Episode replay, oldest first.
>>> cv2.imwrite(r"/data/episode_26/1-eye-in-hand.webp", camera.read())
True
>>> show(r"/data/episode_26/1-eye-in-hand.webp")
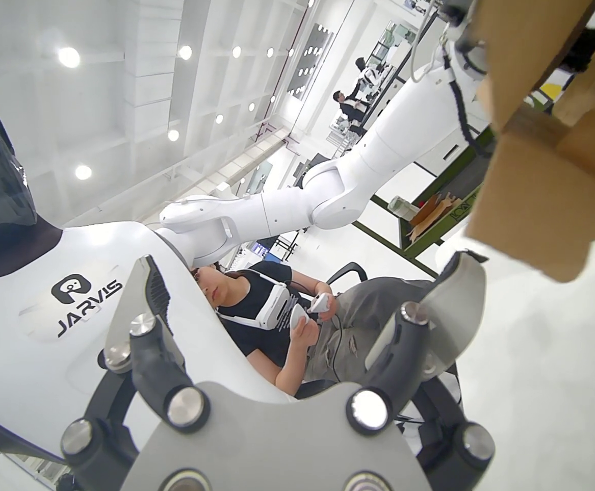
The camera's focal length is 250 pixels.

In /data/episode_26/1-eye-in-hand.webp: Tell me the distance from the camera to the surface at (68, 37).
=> 8.7 feet
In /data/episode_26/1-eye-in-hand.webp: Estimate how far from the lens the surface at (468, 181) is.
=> 2.9 feet
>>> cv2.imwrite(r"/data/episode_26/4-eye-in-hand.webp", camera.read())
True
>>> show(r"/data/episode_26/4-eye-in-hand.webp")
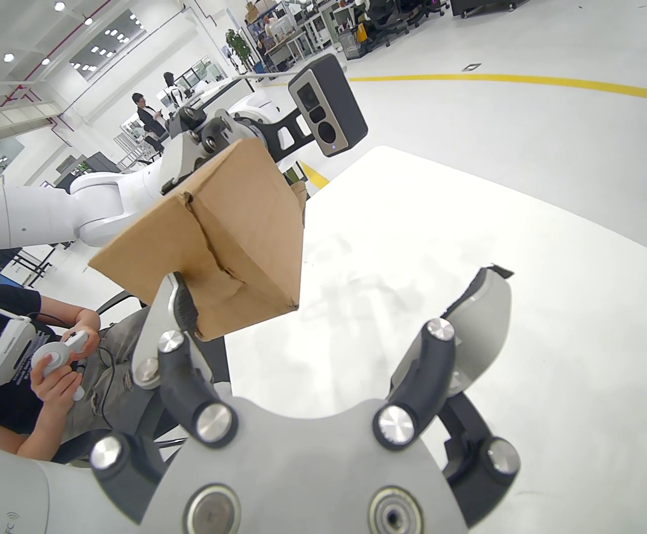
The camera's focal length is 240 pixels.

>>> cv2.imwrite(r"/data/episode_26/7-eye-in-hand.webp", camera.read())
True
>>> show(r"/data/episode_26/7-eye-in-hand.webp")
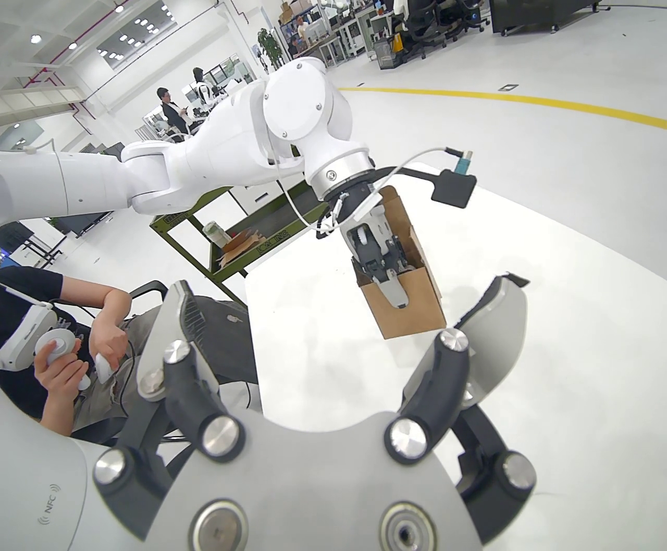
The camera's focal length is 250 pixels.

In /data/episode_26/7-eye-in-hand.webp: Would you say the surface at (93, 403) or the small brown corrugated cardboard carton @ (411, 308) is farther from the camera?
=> The surface at (93, 403)
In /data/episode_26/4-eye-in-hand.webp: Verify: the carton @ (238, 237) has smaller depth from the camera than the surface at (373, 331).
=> Yes
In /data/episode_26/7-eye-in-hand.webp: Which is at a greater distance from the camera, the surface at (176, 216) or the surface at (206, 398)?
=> The surface at (176, 216)
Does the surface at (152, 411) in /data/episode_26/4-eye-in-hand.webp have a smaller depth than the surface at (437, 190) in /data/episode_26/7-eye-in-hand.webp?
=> Yes
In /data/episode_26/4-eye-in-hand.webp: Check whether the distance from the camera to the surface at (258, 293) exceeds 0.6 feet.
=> No
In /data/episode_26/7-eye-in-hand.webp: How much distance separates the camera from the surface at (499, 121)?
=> 5.3 feet
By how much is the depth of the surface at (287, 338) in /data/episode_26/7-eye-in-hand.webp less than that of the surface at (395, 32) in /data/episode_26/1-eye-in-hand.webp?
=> 13.6 feet
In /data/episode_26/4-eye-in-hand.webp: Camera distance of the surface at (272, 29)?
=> 12.8 feet
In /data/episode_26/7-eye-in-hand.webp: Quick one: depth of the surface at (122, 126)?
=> 15.6 feet
